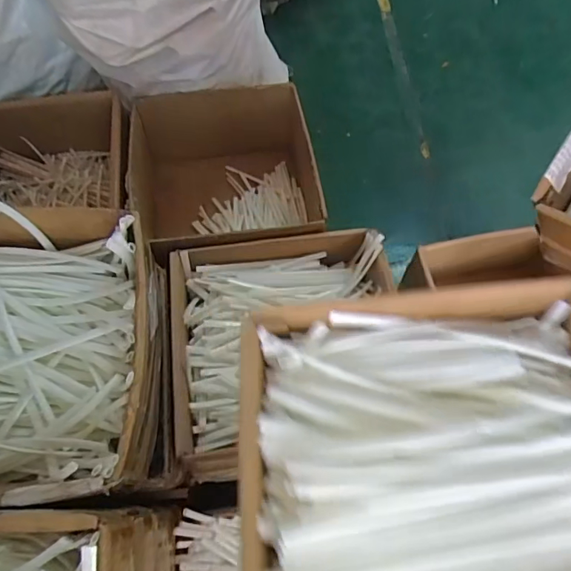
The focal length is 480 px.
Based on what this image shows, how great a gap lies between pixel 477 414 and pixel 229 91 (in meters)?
0.75

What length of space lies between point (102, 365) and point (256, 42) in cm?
77.7

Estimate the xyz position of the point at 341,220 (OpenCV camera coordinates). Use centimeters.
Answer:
(14.3, -16.6, 122.4)

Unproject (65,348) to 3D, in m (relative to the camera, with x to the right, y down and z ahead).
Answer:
(-0.251, 0.071, 0.555)

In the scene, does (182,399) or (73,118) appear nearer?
(182,399)

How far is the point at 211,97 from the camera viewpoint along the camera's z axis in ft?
3.04

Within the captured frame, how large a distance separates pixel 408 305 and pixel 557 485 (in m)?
0.18

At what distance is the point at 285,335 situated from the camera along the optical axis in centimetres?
47.8

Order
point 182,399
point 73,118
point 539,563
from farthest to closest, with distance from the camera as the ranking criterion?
1. point 73,118
2. point 182,399
3. point 539,563

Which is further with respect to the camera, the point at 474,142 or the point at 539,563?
the point at 474,142

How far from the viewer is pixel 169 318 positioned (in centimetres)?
70.8

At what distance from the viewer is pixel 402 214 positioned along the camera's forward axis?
4.101 feet

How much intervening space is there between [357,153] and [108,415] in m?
1.00

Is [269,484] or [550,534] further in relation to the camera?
[269,484]

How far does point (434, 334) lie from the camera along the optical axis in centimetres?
45.7

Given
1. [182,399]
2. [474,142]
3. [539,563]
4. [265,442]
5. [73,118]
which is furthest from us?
[474,142]

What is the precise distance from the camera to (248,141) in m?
1.04

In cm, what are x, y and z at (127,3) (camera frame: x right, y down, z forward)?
(-23.9, -42.8, 72.3)

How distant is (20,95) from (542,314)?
1.04m

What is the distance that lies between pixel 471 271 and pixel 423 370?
688 mm

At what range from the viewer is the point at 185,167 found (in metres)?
1.08

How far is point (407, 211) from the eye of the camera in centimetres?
125.1

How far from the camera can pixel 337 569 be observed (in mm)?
366
